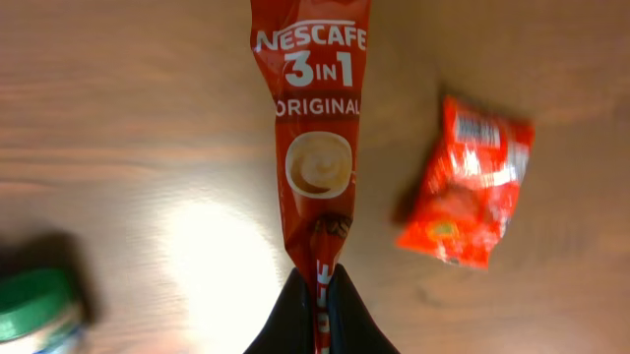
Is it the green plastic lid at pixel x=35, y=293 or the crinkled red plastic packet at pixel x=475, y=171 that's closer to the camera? the green plastic lid
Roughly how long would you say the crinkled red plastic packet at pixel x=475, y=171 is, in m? 0.160 m
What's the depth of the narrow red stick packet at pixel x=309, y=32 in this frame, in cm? 8.4 cm
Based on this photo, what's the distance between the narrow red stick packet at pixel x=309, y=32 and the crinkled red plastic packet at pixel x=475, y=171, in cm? 29.4 cm
